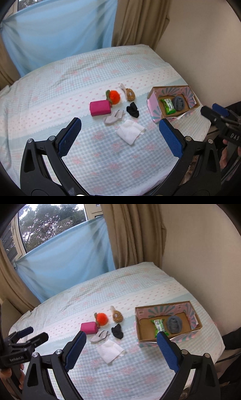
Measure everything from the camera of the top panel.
Could you estimate how far the surface at (135,161) is from the camera?
=> 32.8 centimeters from the camera.
What depth would a depth sensor at the camera report for the pink block near (100,107)?
=> Its depth is about 42.6 centimeters.
How far away from the viewer does the white cloth near (130,132) sit?
=> 40.8 centimeters.
What is the distance between the bed near (75,78) and the black sock near (132,111), measured point to point?
=> ~41.2 centimeters
Range to the surface at (57,146)?
=> Its depth is about 5.6 centimeters.
Guess how far the rolled grey sock near (178,103) is from the lens.
=> Roughly 47.4 centimeters from the viewpoint.
